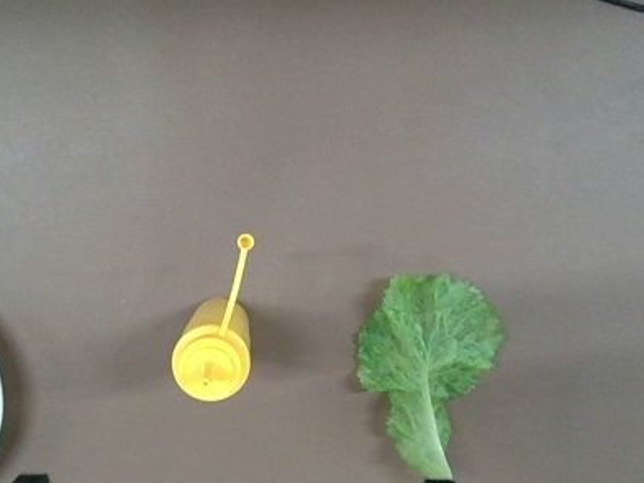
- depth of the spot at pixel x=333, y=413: 21 inches
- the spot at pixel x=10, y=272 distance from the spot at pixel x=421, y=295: 13 inches
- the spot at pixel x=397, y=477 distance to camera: 21 inches
